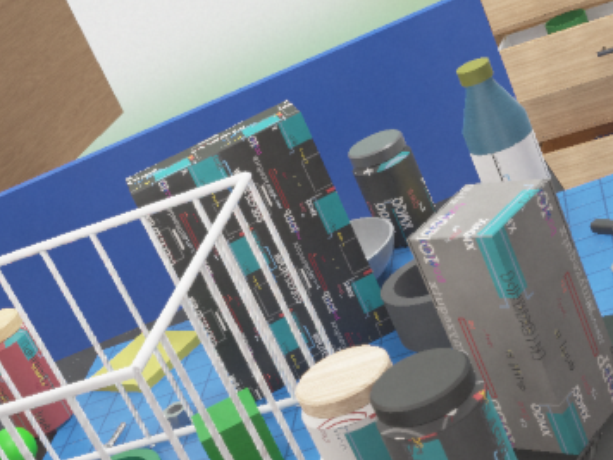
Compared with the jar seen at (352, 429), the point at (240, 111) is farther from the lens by 69.6cm.
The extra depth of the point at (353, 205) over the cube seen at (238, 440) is 60.3cm.
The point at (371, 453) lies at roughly 87.5cm from the camera.
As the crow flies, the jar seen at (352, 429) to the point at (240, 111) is 75.8cm.
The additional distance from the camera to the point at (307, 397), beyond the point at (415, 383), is 12.0cm.
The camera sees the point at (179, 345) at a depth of 131.0cm.
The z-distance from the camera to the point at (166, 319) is 81.0cm.
